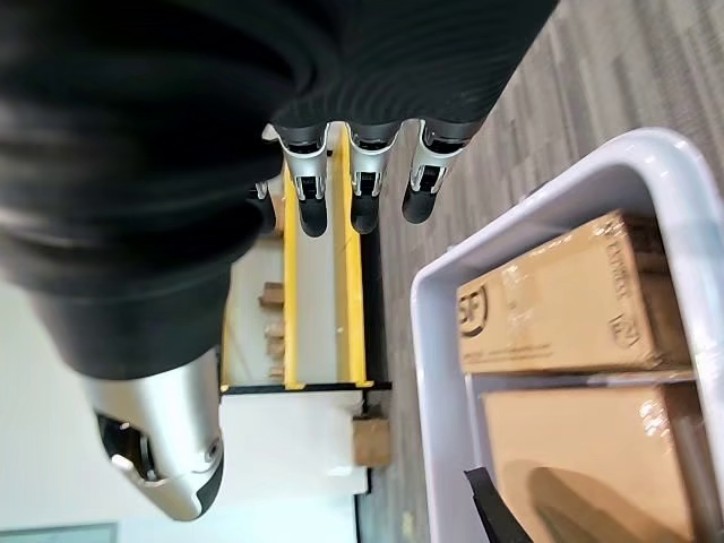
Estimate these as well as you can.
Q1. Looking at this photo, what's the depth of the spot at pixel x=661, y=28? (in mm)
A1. 579 millimetres.

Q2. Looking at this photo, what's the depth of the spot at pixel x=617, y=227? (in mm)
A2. 240 millimetres.

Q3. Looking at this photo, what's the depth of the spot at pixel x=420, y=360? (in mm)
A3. 480 millimetres.

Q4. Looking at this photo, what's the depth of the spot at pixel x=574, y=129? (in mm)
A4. 735 millimetres.

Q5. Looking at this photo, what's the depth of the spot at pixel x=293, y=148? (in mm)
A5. 143 millimetres.

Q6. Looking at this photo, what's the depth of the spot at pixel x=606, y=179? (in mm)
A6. 224 millimetres.

